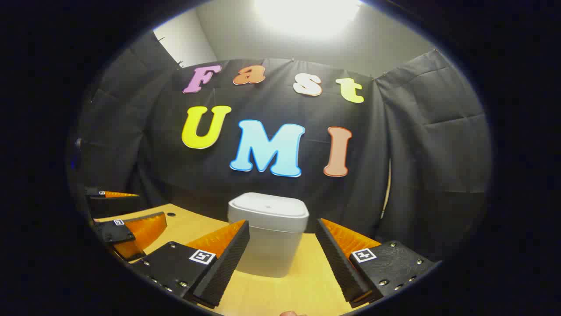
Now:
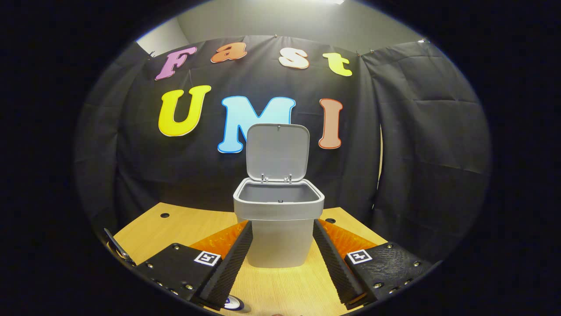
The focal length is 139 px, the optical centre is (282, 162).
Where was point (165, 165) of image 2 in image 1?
[181, 172]
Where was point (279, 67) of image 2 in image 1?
[293, 94]
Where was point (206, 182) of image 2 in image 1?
[215, 193]
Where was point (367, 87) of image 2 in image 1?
[379, 115]
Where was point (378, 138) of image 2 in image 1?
[385, 166]
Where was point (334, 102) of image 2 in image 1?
[343, 130]
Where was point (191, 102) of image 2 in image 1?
[212, 120]
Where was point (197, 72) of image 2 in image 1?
[221, 92]
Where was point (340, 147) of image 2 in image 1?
[346, 175]
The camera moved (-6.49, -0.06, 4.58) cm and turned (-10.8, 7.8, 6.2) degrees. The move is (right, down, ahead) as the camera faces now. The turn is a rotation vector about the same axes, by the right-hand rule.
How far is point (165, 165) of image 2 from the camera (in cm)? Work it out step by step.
Match in image 1: (181, 172)
Lens distortion: too large to triangulate
Estimated depth ~ 55.1 cm
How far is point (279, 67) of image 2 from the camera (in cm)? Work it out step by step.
Match in image 1: (293, 94)
Lens distortion: too large to triangulate
Estimated depth ~ 60.2 cm
